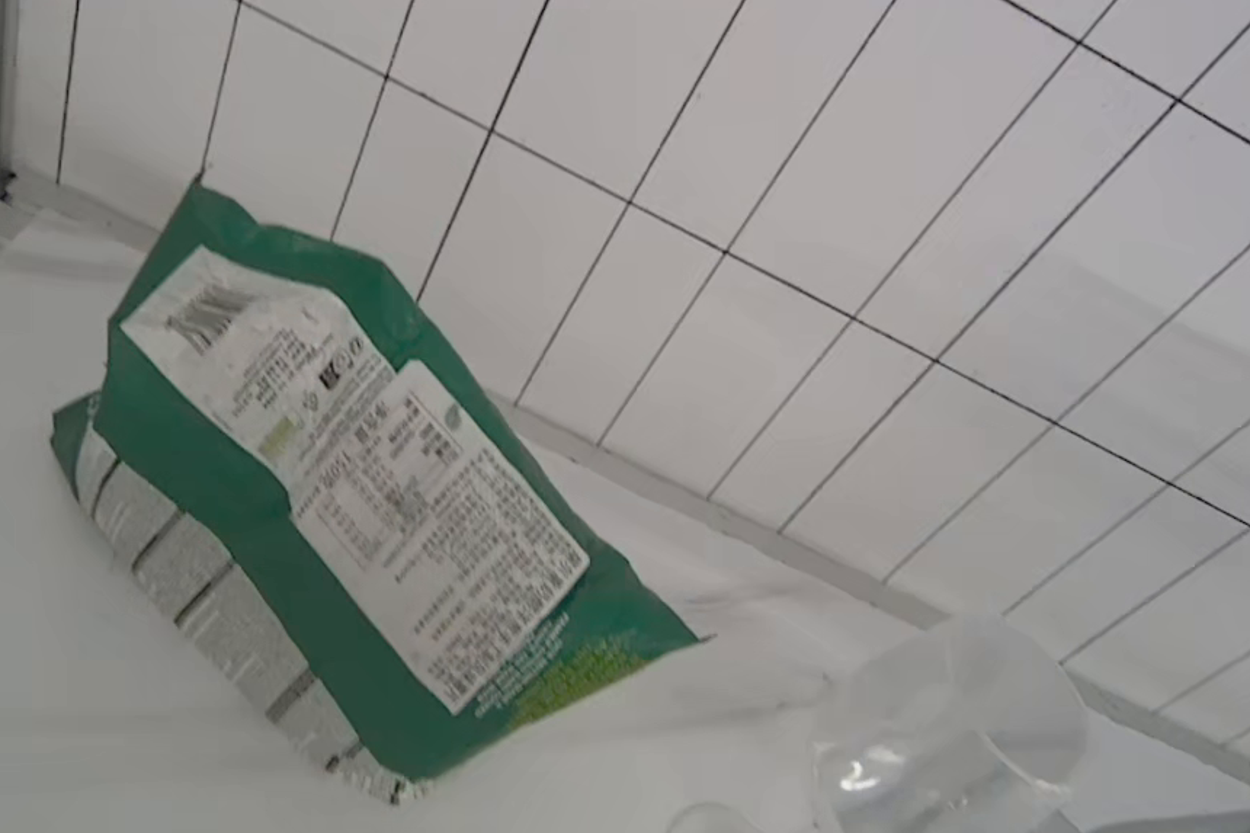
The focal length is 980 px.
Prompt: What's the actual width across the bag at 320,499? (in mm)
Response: Roughly 198 mm

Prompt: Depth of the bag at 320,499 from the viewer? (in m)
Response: Roughly 0.347 m

